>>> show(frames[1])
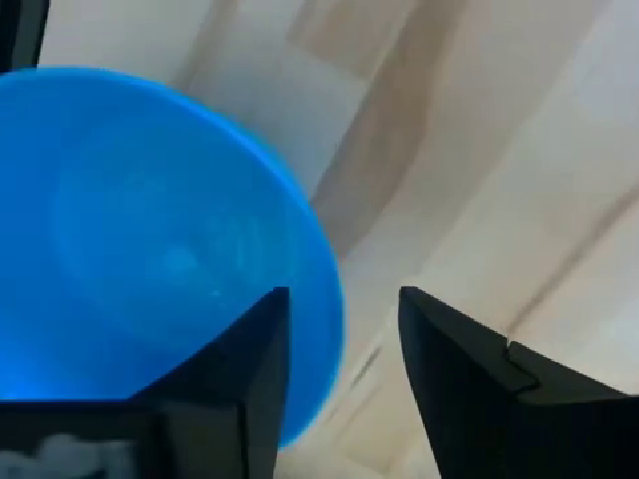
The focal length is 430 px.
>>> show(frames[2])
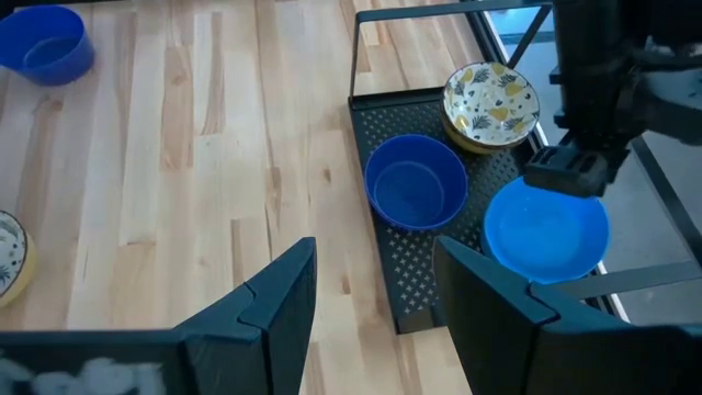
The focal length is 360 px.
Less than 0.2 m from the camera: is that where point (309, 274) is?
yes
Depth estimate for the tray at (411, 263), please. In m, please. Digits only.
0.427
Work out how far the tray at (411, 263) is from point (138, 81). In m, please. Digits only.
0.464
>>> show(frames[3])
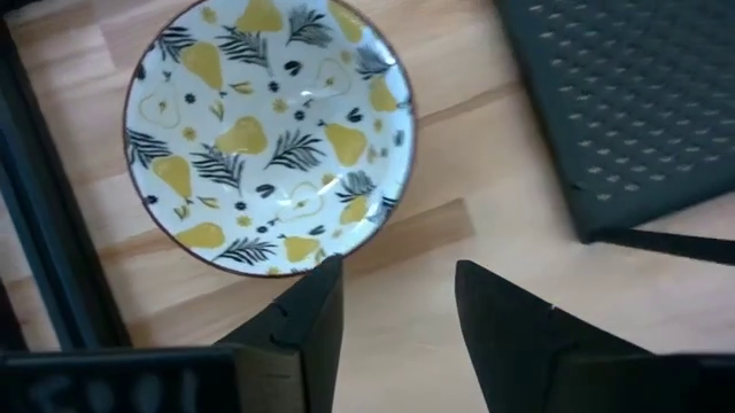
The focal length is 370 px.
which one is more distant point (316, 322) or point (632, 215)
point (632, 215)
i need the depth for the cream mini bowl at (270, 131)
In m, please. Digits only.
0.195
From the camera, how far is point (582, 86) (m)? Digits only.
0.201
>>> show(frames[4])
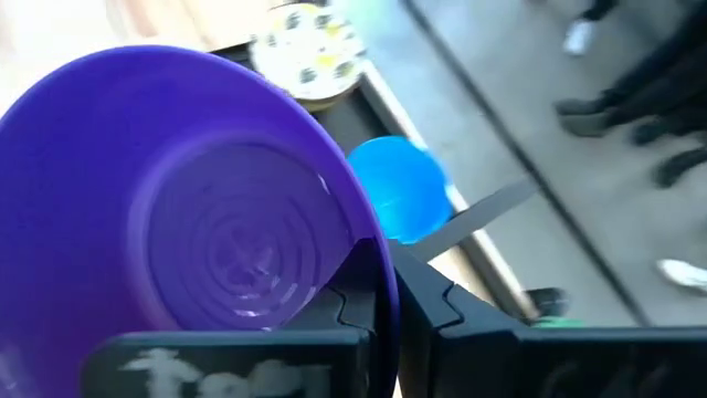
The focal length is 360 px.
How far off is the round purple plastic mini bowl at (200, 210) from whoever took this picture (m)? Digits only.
0.135
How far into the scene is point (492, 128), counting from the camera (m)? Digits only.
1.683
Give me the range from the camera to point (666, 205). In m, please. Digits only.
1.814
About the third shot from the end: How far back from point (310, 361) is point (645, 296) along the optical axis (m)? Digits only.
0.896
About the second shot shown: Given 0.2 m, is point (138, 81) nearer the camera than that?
no
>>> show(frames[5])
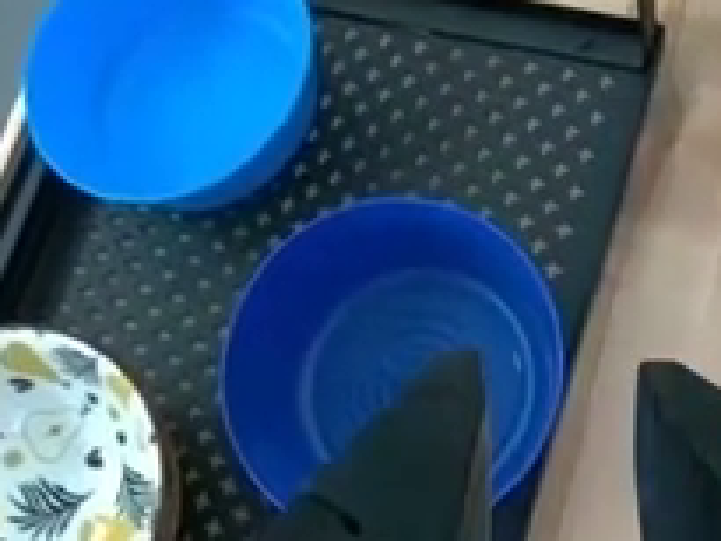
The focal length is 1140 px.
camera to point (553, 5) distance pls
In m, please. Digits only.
0.447
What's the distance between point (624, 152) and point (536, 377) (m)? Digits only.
0.097
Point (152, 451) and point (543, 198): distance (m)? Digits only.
0.172
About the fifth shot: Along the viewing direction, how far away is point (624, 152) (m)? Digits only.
0.433
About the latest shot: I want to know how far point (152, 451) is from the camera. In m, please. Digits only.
0.390
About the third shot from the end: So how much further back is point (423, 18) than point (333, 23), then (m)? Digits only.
0.048
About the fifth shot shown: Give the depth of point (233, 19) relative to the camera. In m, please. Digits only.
0.481
